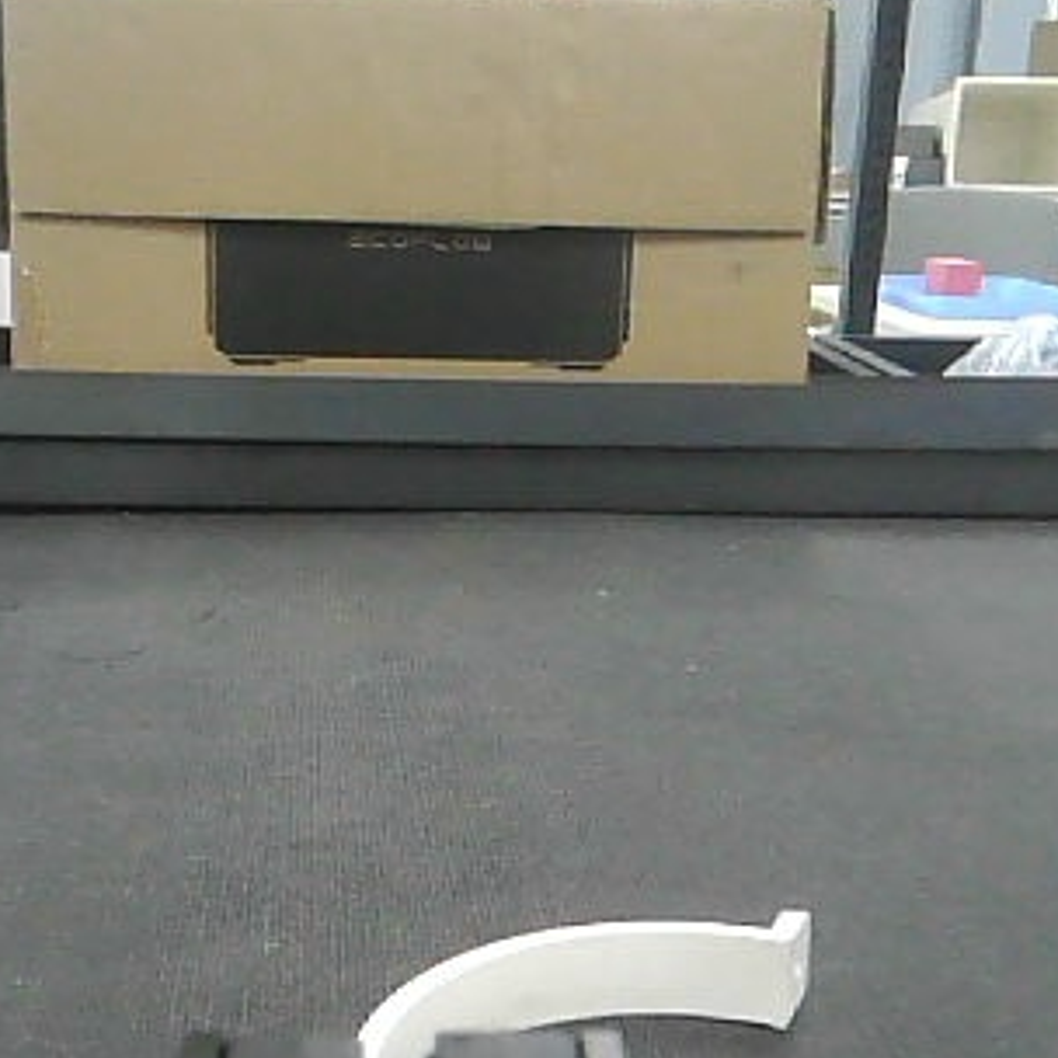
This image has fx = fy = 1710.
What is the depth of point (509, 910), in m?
0.512
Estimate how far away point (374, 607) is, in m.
0.805
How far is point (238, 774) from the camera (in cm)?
60.9
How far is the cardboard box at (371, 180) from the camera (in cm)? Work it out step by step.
Actual span ≈ 46.0 cm
Edge pixels: (3, 170), (821, 193)
Span in the image = √((821 - 3)² + (193 - 170)²) = 818 px
Distance = focal length · actual span / span in the image = 1710 · 46.0 / 818 = 96.2 cm
